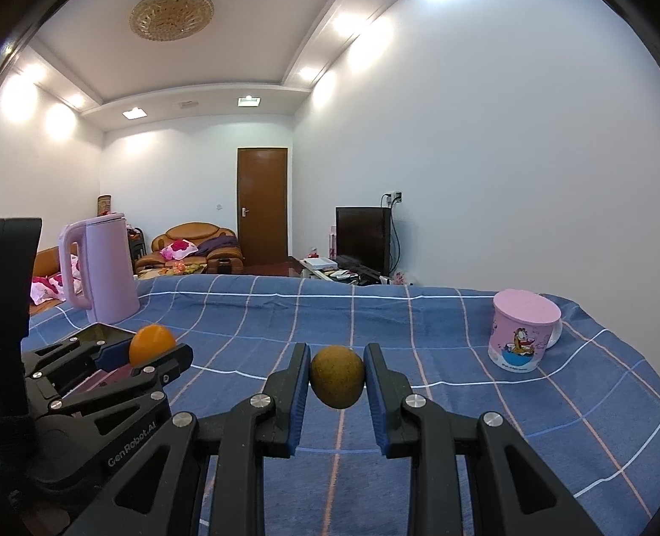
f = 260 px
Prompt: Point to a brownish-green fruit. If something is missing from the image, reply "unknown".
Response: (337,377)

